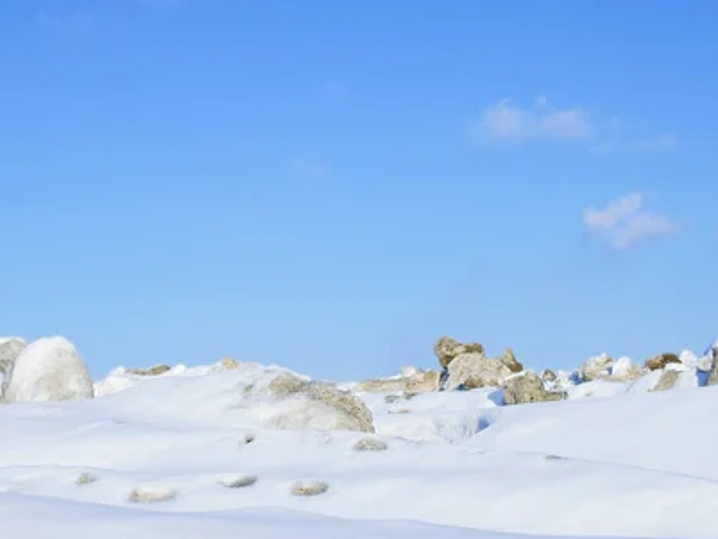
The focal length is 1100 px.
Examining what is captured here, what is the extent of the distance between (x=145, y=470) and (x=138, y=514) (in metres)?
1.94

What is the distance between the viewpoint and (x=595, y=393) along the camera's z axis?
12.1m

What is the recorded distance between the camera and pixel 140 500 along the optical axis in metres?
5.30

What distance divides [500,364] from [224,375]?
6.88m

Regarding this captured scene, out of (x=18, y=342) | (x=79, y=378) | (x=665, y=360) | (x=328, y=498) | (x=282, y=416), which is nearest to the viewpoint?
(x=328, y=498)

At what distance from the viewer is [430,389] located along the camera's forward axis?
15294 mm

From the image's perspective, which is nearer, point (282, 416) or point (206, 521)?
point (206, 521)

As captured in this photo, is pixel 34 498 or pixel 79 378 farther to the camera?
pixel 79 378

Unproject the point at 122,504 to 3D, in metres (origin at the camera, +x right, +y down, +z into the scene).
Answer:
(-1.13, 1.13, 5.28)

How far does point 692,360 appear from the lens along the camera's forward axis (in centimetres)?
1551

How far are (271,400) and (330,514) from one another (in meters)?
2.70

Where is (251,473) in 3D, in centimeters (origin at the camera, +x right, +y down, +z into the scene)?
(-57, 108, 585)

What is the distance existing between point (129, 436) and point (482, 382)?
735cm

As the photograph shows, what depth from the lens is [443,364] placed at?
15.4 m

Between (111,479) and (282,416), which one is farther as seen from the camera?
(282,416)

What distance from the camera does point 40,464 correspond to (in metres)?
6.46

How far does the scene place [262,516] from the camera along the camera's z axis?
179 inches

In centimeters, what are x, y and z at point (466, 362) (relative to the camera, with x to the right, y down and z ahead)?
(140, 121, 1439)

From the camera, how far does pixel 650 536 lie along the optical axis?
462cm

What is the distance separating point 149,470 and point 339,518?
2043 mm

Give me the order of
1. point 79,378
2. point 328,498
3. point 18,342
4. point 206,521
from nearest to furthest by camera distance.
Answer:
point 206,521, point 328,498, point 79,378, point 18,342

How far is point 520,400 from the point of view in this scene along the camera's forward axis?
35.6 feet

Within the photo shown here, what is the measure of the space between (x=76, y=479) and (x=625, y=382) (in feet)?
28.3
